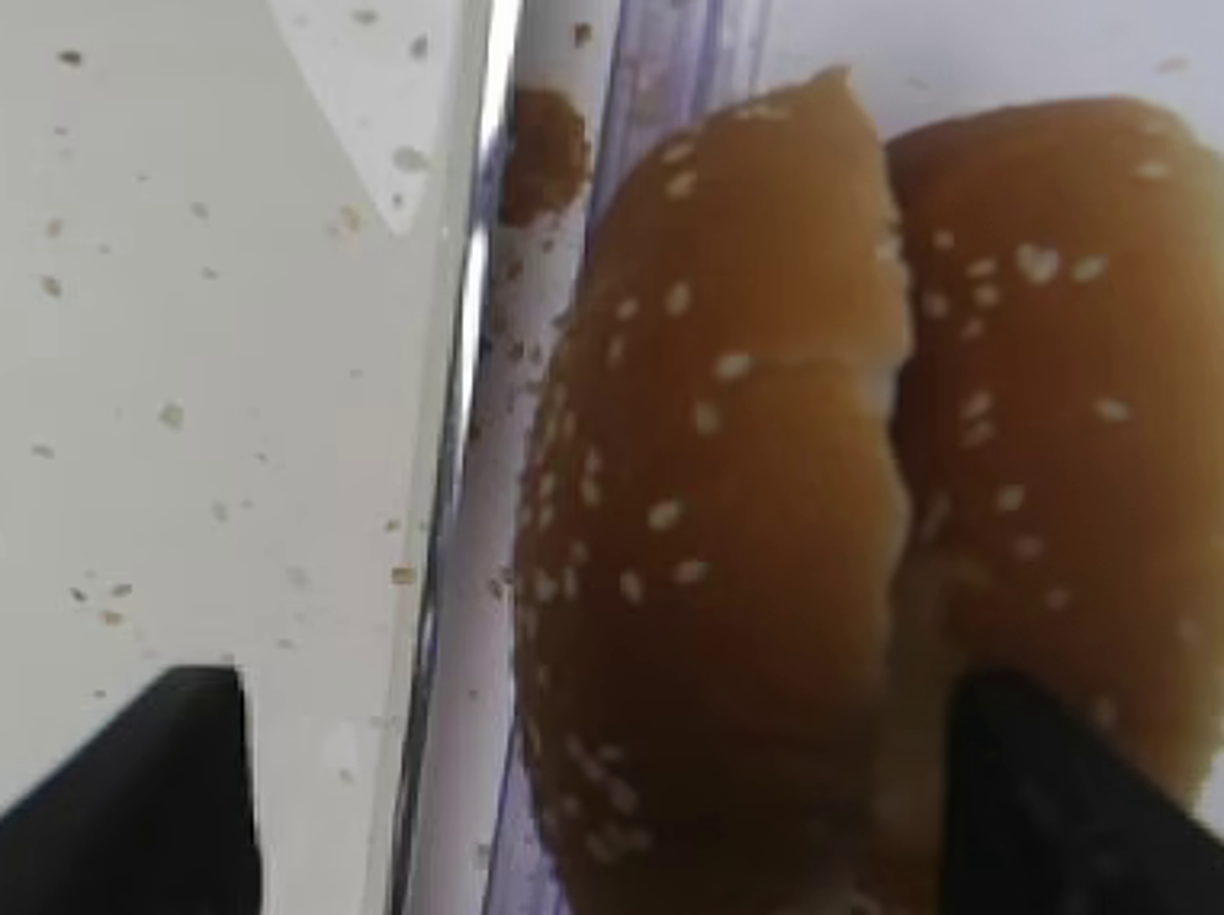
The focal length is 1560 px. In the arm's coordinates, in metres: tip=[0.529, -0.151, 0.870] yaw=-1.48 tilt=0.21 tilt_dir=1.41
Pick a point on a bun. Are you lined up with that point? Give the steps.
Bun: at (711, 521)
Spot straight below the gripper: (613, 755)
Error right in the picture ≈ 0.007 m
Error up in the picture ≈ 0.020 m
Picture right, in the arm's axes = (cos(yaw), sin(yaw)) = (cos(-1.48), sin(-1.48)) = (0.091, -0.996)
Picture up, in the arm's axes = (-sin(yaw), cos(yaw)) = (0.996, 0.091)
Move = error right * picture right + error up * picture up = 0.007 * (0.091, -0.996) + 0.020 * (0.996, 0.091) = (0.021, -0.005) m
Target = tip + move = (0.529, -0.151) + (0.021, -0.005) = (0.550, -0.156) m
Distance to move = sqrt(0.021^2 + (-0.005)^2) = 0.022 m
Lined up (within 0.02 m)? 0.022 >= 0.02, so no
